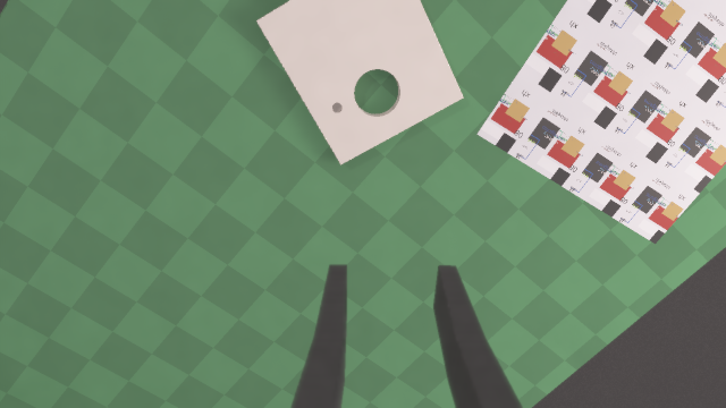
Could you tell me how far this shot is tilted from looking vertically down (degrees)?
21°.
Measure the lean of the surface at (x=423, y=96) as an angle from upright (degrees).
90°.
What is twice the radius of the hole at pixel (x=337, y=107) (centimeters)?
0.8 centimetres.
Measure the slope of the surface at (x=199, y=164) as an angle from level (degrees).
0°.
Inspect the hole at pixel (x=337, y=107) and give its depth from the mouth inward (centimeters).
0.6 centimetres.
